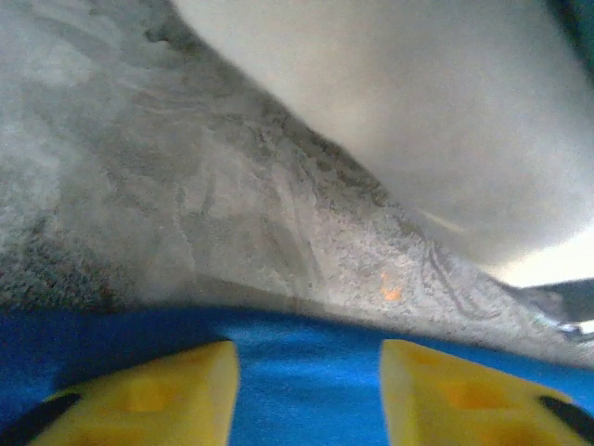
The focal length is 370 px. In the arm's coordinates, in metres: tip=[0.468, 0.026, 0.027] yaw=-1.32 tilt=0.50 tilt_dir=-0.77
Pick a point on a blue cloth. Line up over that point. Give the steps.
Blue cloth: at (306, 400)
Going straight down, the gripper lands at: (290, 341)
Error right in the image ≈ 0.006 m
Error up in the image ≈ -0.022 m
Image right, in the arm's axes = (cos(yaw), sin(yaw)) = (cos(-1.32), sin(-1.32)) = (0.248, -0.969)
Image up, in the arm's axes = (-sin(yaw), cos(yaw)) = (0.969, 0.248)
Move = error right × image right + error up × image up = 0.006 × (0.248, -0.969) + (-0.022) × (0.969, 0.248) = (-0.020, -0.011) m
Goal = tip + move = (0.468, 0.026) + (-0.020, -0.011) = (0.448, 0.015) m
Length of the move = √((-0.020)² + (-0.011)²) = 0.023 m
Lined up already (within 0.02 m)? 0.023 ≥ 0.02, so no
